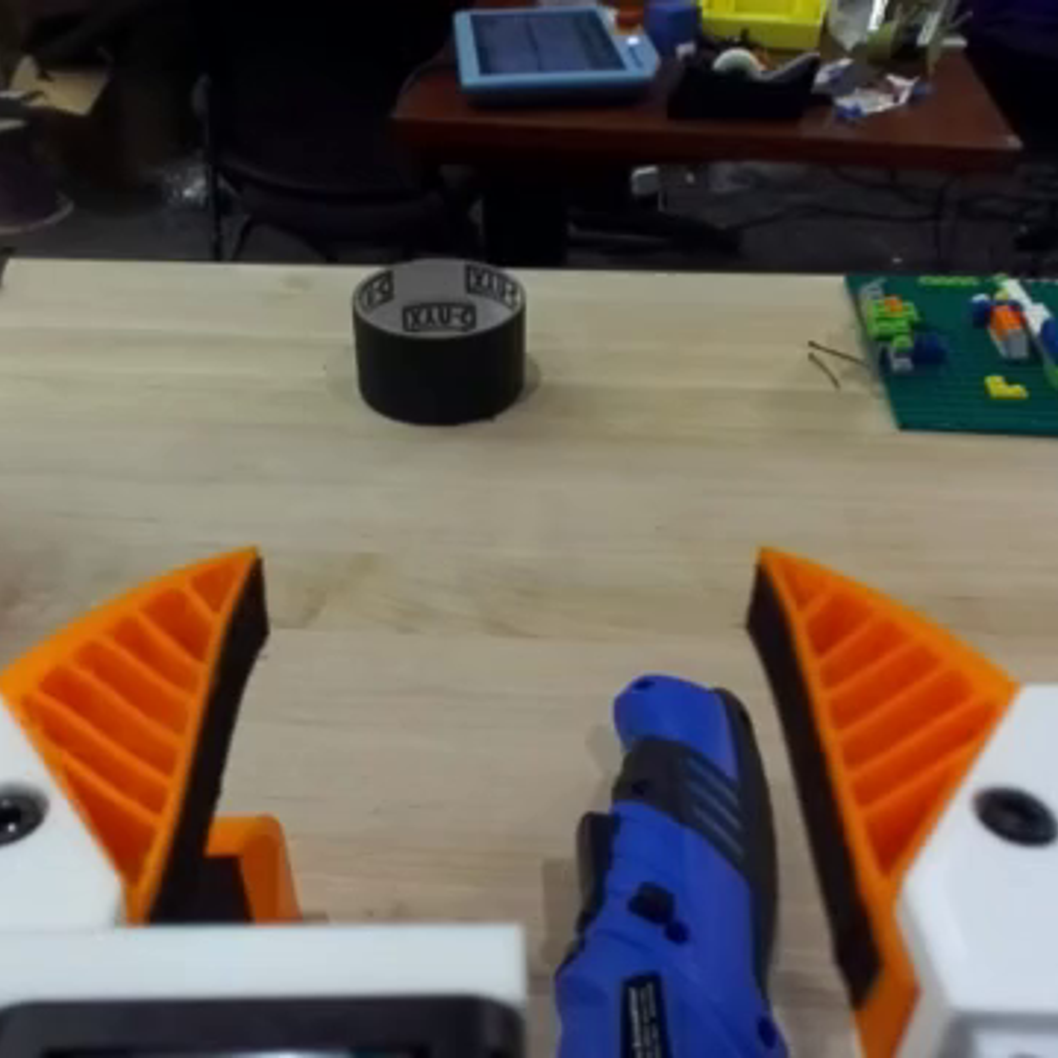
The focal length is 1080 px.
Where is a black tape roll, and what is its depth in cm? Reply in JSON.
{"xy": [439, 310], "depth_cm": 53.9}
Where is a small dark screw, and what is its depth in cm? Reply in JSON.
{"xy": [7, 818], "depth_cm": 12.3}
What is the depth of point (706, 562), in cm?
43.9
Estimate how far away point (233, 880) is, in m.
0.241
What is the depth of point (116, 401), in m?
0.538
